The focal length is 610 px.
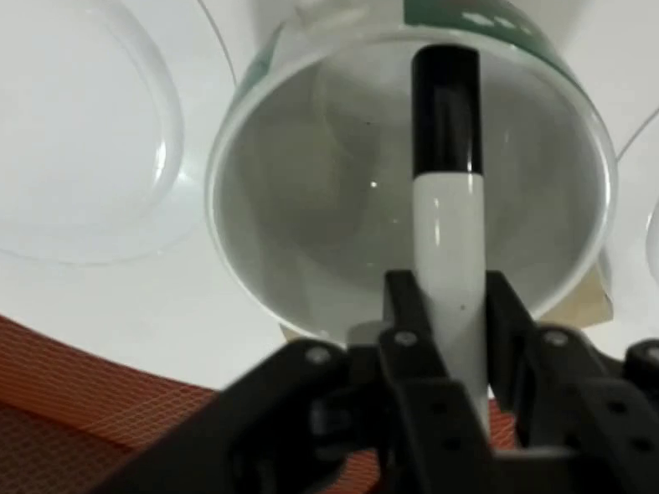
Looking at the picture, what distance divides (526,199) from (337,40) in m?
0.093

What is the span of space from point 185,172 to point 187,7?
0.073 m

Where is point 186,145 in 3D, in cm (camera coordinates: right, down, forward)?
(-6.1, -4.3, 26.1)

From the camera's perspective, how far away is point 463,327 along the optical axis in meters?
0.152

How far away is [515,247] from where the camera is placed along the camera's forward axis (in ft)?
0.670

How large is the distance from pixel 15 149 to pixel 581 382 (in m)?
0.252

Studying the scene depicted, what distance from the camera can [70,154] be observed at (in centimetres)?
26.9

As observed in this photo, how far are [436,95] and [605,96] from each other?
0.380 ft

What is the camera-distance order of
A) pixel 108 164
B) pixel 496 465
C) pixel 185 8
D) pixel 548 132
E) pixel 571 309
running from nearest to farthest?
1. pixel 496 465
2. pixel 548 132
3. pixel 185 8
4. pixel 108 164
5. pixel 571 309

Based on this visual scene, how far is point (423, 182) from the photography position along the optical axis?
160 mm

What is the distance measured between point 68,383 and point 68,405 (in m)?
0.053

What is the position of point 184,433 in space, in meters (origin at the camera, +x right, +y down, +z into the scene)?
(-0.023, 0.030, 0.098)

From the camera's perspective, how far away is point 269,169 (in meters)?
0.207

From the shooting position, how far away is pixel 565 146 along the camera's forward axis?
0.613ft

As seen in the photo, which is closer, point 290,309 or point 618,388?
point 618,388

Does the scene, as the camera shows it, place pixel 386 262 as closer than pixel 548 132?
No

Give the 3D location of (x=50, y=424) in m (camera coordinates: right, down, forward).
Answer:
(-0.410, 0.262, 0.907)

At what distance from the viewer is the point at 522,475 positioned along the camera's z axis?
0.091m

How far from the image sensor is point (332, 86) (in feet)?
0.761

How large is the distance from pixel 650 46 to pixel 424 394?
19.0 centimetres

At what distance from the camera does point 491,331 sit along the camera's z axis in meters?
0.150

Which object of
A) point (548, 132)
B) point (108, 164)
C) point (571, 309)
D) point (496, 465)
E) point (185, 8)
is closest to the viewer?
point (496, 465)

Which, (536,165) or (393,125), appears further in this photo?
(393,125)
